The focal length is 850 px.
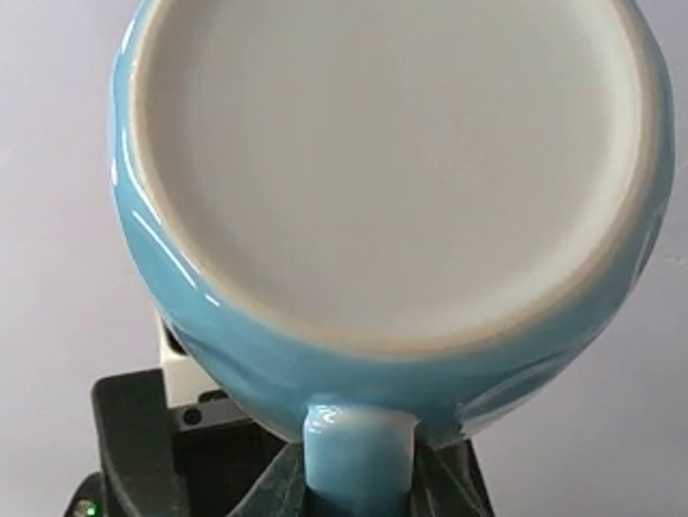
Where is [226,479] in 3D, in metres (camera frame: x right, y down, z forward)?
(-0.035, 0.065, 0.245)

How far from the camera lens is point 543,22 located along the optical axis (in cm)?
11.3

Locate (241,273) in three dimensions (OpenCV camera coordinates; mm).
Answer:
(-13, 2, 106)

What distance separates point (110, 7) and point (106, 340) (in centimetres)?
27.9

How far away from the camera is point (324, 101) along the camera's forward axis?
11.0cm

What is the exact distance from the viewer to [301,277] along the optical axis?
105 millimetres

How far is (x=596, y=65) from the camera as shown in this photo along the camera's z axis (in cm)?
11.2

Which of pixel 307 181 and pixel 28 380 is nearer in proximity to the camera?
pixel 307 181

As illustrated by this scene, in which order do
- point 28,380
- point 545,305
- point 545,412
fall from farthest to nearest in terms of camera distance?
point 28,380, point 545,412, point 545,305

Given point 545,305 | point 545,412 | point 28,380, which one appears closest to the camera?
point 545,305

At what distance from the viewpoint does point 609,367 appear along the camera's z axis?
0.673m

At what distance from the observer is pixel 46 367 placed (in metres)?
0.767

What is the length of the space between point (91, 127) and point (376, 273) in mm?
603

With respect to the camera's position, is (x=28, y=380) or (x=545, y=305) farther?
(x=28, y=380)

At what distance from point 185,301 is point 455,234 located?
0.035 meters

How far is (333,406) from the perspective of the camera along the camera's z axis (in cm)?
10.9

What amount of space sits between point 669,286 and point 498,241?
57.8 cm

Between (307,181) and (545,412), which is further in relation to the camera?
(545,412)

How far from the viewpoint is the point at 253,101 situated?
0.111 metres

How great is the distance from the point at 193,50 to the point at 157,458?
0.140m

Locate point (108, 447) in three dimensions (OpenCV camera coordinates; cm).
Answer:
(-6.5, 5.2, 22.8)

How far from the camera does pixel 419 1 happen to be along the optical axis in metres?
0.114

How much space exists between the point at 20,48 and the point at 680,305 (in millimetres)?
535
